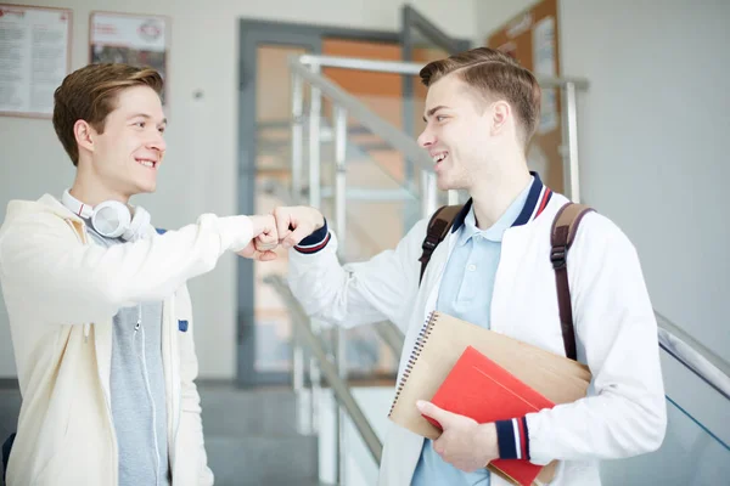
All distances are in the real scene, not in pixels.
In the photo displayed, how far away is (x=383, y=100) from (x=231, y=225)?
1988 millimetres

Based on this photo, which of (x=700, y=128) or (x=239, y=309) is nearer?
(x=700, y=128)

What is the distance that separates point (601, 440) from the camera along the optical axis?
105 cm

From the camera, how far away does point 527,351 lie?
112 centimetres

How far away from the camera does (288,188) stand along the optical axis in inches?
115

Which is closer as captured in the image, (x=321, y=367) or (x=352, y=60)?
(x=321, y=367)

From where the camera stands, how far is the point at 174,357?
130cm

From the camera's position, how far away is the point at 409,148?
1708mm

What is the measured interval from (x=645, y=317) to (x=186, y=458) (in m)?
0.84

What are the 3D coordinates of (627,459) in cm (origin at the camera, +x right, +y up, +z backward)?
(52, -43, -138)

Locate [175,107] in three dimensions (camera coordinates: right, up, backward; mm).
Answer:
(-771, 553, -2840)

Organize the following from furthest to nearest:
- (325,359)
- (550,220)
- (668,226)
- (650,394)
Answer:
(668,226), (325,359), (550,220), (650,394)

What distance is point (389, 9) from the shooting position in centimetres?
395

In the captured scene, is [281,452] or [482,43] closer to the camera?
[281,452]

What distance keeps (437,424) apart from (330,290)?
43cm

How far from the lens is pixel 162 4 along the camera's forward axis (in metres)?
1.87

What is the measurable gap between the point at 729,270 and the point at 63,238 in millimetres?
2084

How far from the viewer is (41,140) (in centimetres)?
157

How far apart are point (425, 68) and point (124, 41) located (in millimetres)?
773

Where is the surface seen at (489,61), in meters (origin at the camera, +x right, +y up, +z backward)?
(0.25, 0.36, -1.39)

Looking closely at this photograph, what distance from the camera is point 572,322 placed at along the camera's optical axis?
1.16 metres

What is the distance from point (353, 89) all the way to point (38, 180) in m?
2.32

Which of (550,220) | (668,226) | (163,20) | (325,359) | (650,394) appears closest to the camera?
(650,394)
